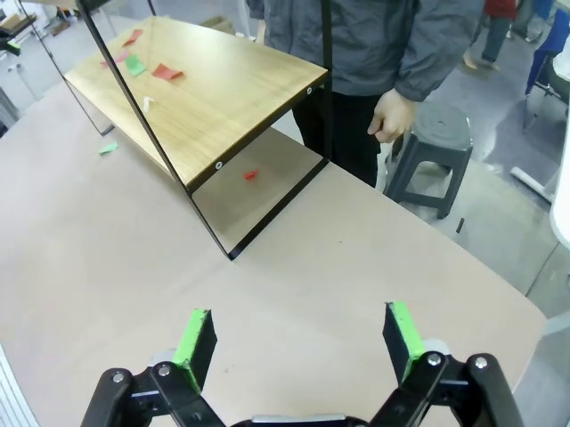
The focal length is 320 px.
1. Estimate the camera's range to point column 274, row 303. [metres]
Roughly 0.374 m.
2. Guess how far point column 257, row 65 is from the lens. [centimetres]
Point column 257, row 65 sits about 34.4 cm away.
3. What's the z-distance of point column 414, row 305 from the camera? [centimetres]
That's 35.6 cm.
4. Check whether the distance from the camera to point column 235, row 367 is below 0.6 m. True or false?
True.
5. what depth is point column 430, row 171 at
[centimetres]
135.8 cm.
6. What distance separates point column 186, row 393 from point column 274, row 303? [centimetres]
That's roughly 29.5 cm.
